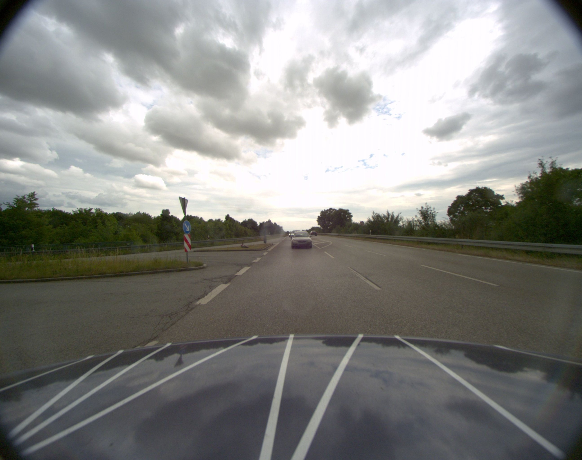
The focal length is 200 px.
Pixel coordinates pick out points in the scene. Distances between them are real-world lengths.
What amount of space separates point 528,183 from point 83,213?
2716 inches

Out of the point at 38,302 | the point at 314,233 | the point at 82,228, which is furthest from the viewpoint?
the point at 314,233

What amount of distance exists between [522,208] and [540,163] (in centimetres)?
219

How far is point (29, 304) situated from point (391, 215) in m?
31.6

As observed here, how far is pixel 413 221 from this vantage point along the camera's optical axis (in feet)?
71.2

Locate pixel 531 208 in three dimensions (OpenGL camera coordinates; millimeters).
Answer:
(11829, 1182, -10101)

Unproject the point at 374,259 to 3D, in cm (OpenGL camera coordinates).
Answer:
(429, -142, -1069)

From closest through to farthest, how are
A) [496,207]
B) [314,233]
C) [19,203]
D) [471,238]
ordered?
[471,238] → [19,203] → [496,207] → [314,233]

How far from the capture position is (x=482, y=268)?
757 centimetres

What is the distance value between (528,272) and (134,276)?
13.9m

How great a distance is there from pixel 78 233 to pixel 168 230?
38.2 ft

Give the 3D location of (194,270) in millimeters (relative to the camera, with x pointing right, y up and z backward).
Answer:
(-4059, -1595, -8459)

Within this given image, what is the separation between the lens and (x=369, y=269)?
8.17 meters

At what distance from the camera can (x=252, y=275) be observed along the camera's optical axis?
7904mm

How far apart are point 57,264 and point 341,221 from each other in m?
61.3

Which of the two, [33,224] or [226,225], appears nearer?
[33,224]

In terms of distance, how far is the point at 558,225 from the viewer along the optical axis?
8779 mm

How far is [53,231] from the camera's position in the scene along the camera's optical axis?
2696cm

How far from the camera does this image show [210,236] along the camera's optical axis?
30.3m

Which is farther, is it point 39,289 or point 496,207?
point 496,207

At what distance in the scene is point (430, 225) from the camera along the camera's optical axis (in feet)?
57.9

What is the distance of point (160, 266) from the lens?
8.59m
